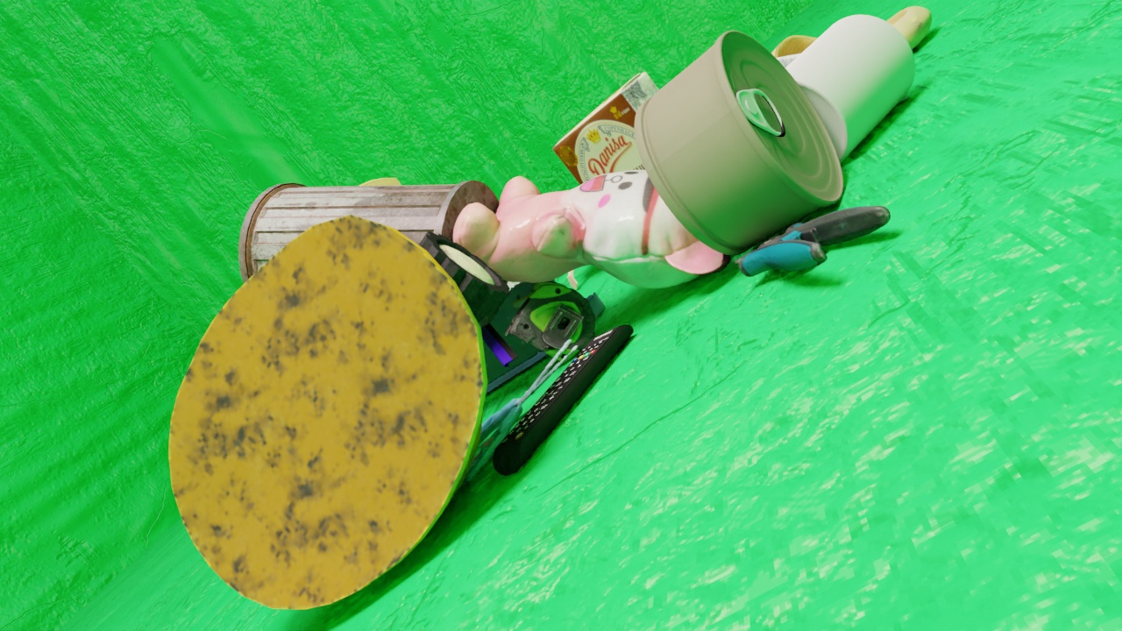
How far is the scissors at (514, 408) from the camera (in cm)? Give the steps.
Edge pixels: (575, 343), (464, 478)
True size across the line of sight ≈ 13.1 cm
Apparent size = √((575 - 464)² + (478 - 343)²) = 175 px
Focal length ≈ 800 px
Depth = focal length · true size / apparent size = 800 · 13.1 / 175 = 59.9 cm
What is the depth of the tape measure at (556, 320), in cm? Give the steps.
Edge pixels: (508, 326), (595, 326)
True size across the line of sight ≈ 7.1 cm
Apparent size = 595 - 508 = 87 px
Depth = focal length · true size / apparent size = 800 · 7.1 / 87 = 65.3 cm
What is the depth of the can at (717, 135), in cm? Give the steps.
Edge pixels: (725, 32), (831, 205)
True size across the line of sight ≈ 13.4 cm
Apparent size = √((831 - 725)² + (205 - 32)²) = 203 px
Depth = focal length · true size / apparent size = 800 · 13.4 / 203 = 52.8 cm
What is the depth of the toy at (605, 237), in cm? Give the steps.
Edge pixels: (451, 239), (700, 240)
True size across the line of sight ≈ 19.0 cm
Apparent size = √((700 - 451)² + (240 - 239)²) = 249 px
Depth = focal length · true size / apparent size = 800 · 19.0 / 249 = 61.0 cm
